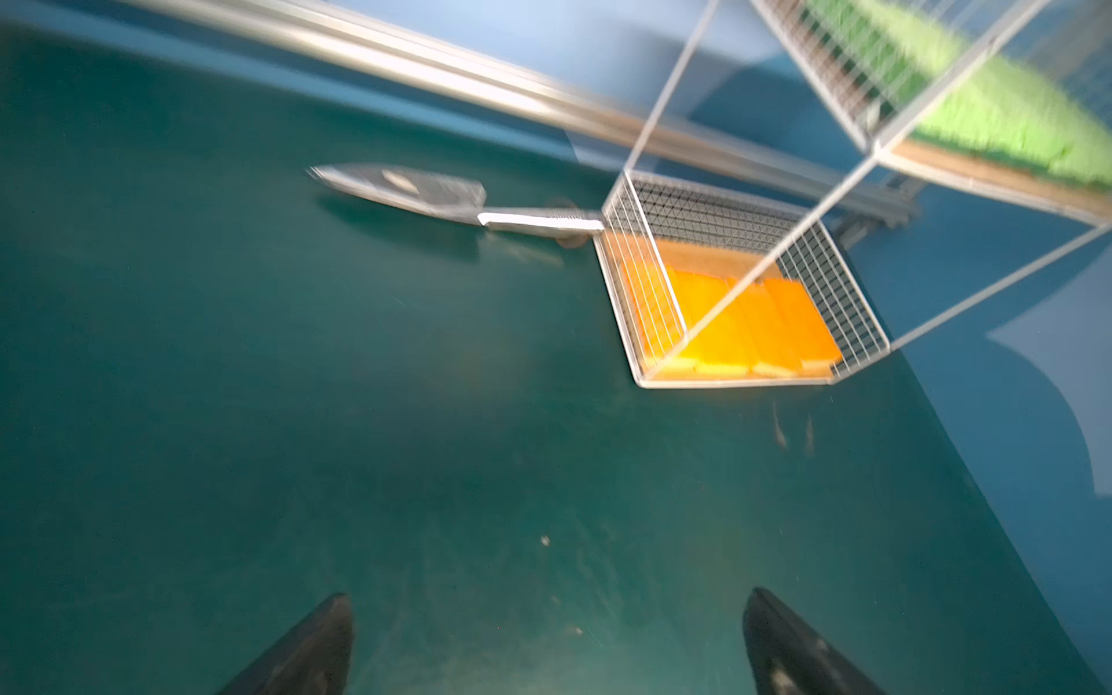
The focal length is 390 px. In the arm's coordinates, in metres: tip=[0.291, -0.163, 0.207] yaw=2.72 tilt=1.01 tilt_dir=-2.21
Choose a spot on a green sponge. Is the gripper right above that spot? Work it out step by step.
Green sponge: at (1009, 117)
Going straight down, the gripper lands at: (446, 611)
Offset right in the picture ≈ 0.210 m
Offset up in the picture ≈ 0.193 m
Picture right, in the arm's axes = (cos(yaw), sin(yaw)) = (cos(2.72), sin(2.72)) = (-0.912, 0.409)
Picture up, in the arm's axes = (-sin(yaw), cos(yaw)) = (-0.409, -0.912)
Move = offset right × picture right + offset up × picture up = 0.210 × (-0.912, 0.409) + 0.193 × (-0.409, -0.912) = (-0.270, -0.090) m
New position = tip + move = (0.291, -0.163) + (-0.270, -0.090) = (0.021, -0.253) m
Distance to move = √((-0.270)² + (-0.090)²) = 0.285 m
Lined up (within 0.02 m)? 0.285 ≥ 0.02, so no
